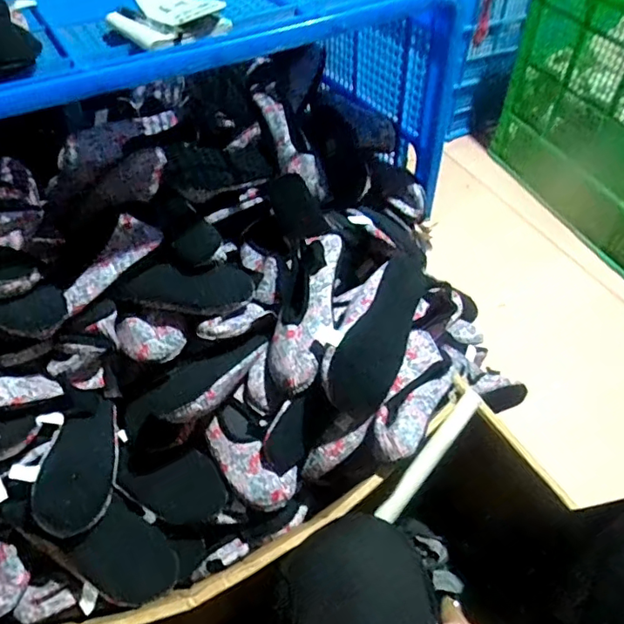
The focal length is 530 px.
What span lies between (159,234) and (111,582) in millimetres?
471

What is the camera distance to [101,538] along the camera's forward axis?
664 mm

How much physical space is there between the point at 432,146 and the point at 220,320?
0.497m

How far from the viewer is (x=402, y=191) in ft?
3.238

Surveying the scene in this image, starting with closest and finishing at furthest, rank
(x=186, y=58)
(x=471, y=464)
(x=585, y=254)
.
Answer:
(x=186, y=58) → (x=471, y=464) → (x=585, y=254)

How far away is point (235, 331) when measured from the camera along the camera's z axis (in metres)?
0.744

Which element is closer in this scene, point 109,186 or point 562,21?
point 109,186

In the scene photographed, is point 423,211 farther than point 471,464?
Yes

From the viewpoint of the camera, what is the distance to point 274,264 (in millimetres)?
798

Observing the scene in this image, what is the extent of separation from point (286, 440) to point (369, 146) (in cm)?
55.3

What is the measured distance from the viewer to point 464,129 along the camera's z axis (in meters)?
1.952

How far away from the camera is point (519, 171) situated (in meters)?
2.034

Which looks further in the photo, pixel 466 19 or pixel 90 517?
pixel 466 19

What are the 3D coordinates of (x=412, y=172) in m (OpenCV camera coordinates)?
(0.193, -0.268, 1.019)

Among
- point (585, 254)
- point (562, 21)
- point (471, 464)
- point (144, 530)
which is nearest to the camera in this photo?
point (144, 530)

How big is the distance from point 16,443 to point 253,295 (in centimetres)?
36.8

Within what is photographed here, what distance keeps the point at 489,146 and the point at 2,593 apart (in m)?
1.935

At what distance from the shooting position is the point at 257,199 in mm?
927

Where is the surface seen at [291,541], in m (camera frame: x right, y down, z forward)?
(-0.024, 0.273, 0.634)

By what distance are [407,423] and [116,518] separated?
1.280ft

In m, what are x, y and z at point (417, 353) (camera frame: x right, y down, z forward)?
(0.148, 0.058, 0.748)

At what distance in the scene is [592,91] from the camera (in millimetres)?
1679

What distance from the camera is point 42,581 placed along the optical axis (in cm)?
66.7
